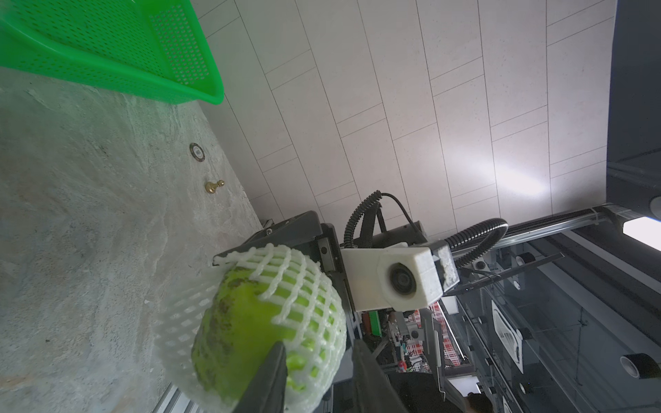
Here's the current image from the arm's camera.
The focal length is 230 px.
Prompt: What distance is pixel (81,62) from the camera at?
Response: 24cm

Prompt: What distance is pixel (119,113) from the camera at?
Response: 36cm

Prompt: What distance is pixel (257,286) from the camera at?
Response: 11cm

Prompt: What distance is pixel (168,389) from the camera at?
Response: 31cm

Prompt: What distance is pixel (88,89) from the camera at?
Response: 33cm

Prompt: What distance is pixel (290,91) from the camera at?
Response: 59cm

